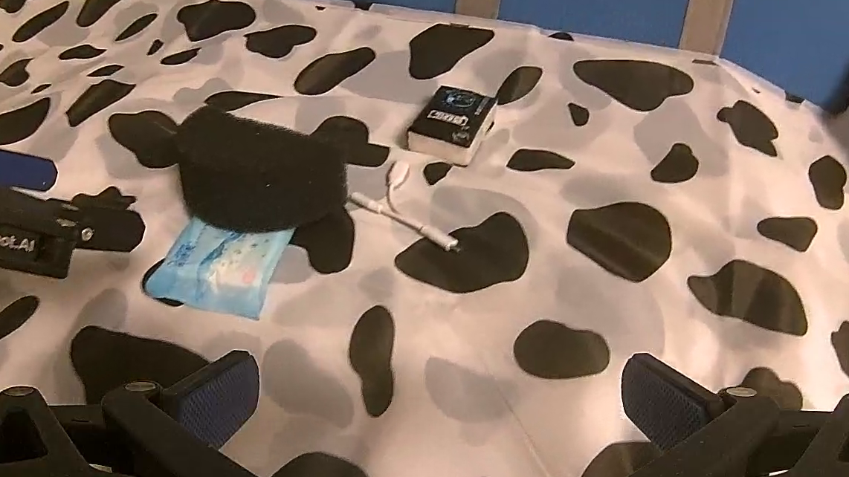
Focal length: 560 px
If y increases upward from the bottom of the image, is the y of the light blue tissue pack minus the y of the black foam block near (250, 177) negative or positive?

negative

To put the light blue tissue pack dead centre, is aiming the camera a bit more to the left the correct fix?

yes

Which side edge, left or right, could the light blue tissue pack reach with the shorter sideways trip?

left

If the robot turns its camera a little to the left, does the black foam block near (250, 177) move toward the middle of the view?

yes

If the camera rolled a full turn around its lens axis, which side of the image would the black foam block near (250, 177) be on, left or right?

left

